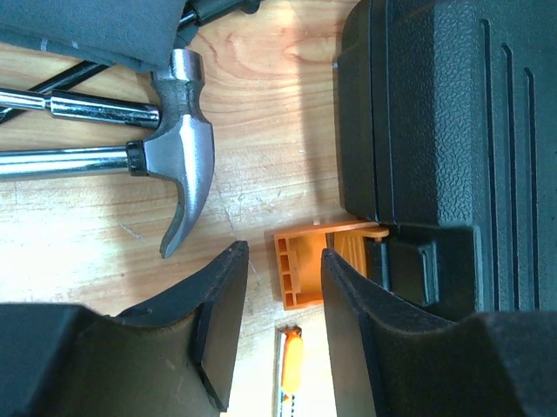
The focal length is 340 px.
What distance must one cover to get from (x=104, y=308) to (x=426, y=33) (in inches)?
6.02

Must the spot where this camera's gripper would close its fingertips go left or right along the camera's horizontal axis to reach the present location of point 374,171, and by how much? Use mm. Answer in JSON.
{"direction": "right", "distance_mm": 38}

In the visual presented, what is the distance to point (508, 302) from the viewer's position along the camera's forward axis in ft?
0.406

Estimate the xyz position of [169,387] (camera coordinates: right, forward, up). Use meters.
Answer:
(-0.021, 0.060, -0.031)

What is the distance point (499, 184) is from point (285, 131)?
86mm

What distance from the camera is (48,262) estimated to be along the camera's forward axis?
120 mm

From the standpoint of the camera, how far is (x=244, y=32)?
14.0 centimetres

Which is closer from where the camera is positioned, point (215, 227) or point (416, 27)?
point (416, 27)

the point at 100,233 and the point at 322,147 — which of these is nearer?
the point at 100,233

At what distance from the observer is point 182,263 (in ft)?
0.458

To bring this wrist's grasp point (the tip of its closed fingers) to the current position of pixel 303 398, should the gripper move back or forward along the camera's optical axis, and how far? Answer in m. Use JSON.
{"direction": "forward", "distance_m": 0.021}

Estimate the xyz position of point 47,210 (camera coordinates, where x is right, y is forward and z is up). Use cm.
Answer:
(-8.3, 11.8, 0.0)

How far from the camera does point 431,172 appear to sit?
0.378ft

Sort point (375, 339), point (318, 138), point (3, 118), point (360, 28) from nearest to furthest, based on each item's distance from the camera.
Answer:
point (375, 339) < point (3, 118) < point (360, 28) < point (318, 138)

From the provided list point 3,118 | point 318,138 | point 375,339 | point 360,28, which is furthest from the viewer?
point 318,138

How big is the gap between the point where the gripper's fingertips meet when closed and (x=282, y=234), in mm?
9

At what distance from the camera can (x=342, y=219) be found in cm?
17.0

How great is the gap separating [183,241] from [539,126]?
5.60 inches

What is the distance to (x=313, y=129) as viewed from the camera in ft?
0.519

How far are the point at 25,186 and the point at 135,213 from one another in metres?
0.036

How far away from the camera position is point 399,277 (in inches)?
5.46

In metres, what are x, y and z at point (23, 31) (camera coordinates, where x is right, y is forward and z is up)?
(-0.074, 0.095, 0.051)

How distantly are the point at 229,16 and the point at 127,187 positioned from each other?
8.0cm

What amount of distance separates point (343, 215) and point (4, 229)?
0.136m

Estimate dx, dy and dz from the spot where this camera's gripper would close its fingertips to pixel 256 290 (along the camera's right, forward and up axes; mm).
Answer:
(-12, 5, -17)

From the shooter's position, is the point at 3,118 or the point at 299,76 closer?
the point at 3,118

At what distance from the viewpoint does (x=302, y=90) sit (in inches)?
6.07
